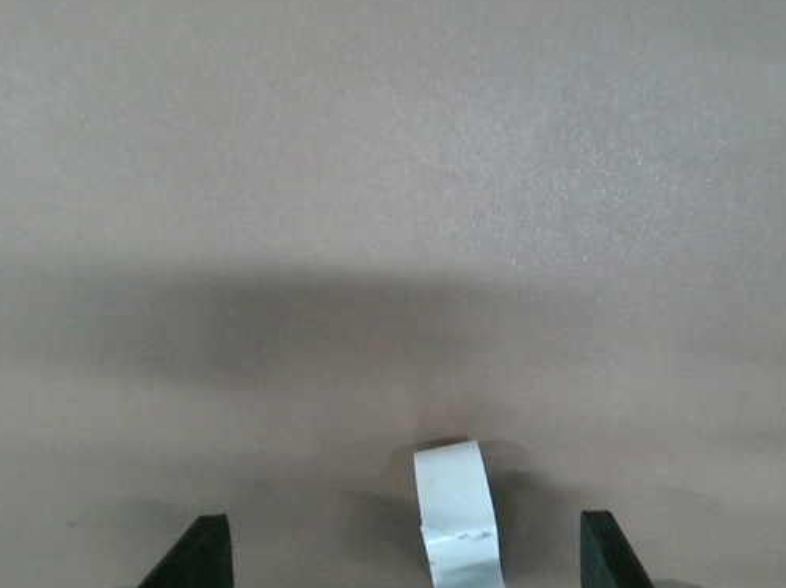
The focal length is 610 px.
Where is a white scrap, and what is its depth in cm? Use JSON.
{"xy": [465, 577], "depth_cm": 15.2}
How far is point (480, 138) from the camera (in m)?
0.160
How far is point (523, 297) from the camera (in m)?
0.164
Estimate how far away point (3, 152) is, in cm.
16.0
